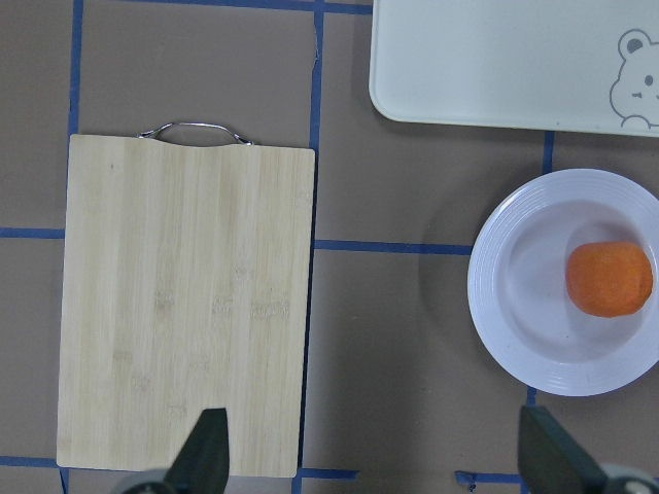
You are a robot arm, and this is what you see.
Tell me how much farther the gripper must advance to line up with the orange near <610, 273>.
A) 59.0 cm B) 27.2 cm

B

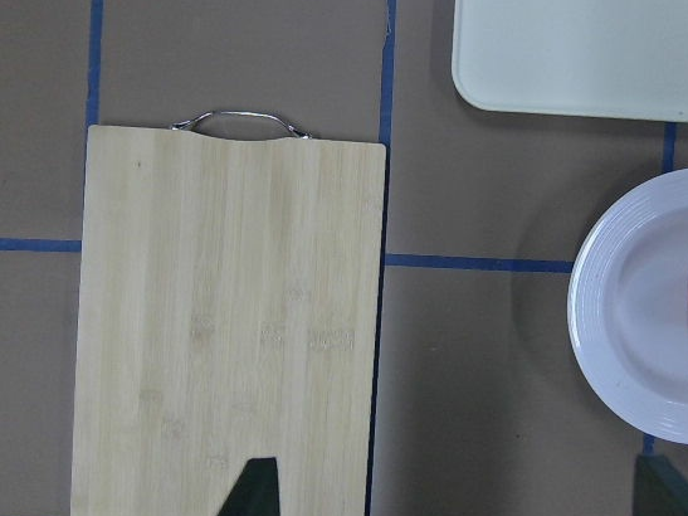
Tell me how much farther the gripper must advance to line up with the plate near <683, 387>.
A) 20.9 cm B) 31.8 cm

B

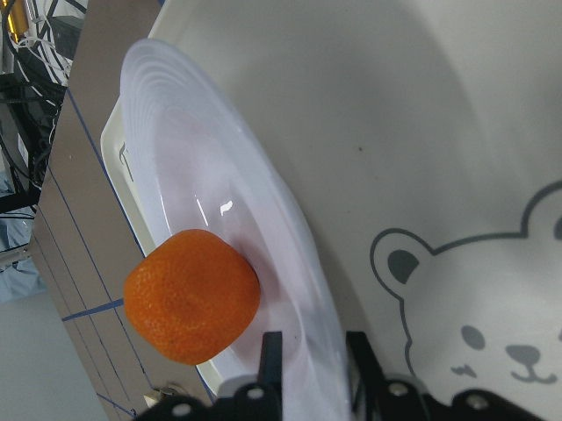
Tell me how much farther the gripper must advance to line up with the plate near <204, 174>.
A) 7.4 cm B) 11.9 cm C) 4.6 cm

A

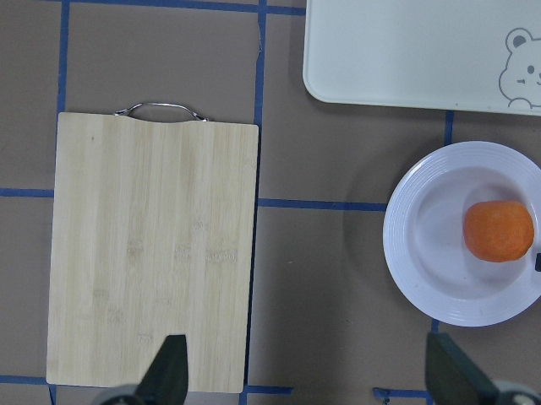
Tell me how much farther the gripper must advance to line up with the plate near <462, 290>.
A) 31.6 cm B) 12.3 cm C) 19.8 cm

A

